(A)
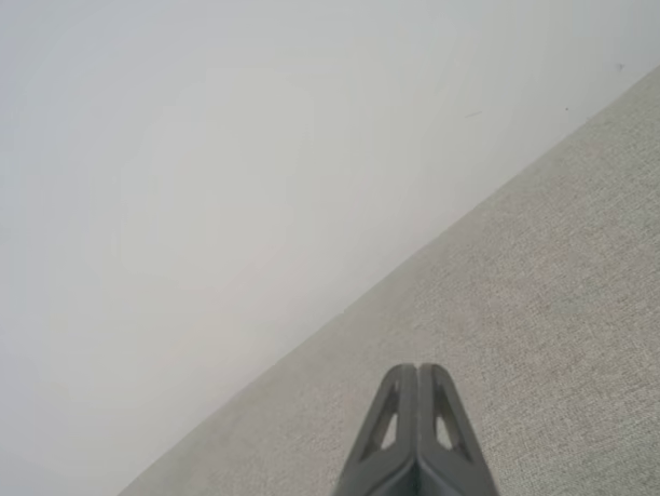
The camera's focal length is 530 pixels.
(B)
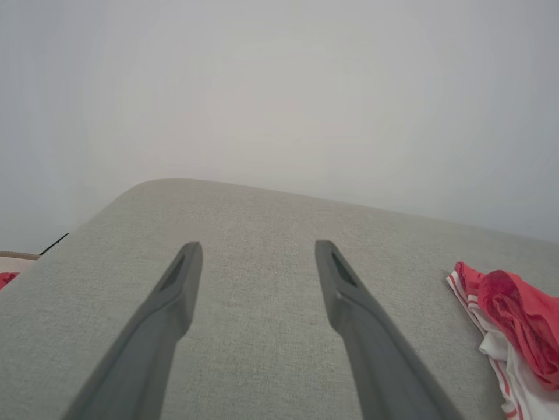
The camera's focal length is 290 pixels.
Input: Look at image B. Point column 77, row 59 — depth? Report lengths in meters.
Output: I'd estimate 0.610m.
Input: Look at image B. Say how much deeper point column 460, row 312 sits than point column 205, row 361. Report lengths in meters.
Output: Roughly 0.077m.
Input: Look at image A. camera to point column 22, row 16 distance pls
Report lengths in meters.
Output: Roughly 0.537m from the viewpoint.
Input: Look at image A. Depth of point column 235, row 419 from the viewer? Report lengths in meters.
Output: Approximately 0.478m.
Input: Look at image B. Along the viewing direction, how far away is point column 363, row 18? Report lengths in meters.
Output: Maybe 0.536m.
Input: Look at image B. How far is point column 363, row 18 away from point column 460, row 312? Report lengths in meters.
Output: About 0.522m, straight-line.
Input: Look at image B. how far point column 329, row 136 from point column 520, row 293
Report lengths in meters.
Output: Straight line: 0.472m.
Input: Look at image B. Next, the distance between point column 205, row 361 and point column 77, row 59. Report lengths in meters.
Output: Somewhere around 0.724m.
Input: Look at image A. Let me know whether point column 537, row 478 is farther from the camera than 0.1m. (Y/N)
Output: Y
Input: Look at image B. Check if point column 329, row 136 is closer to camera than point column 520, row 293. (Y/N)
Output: N
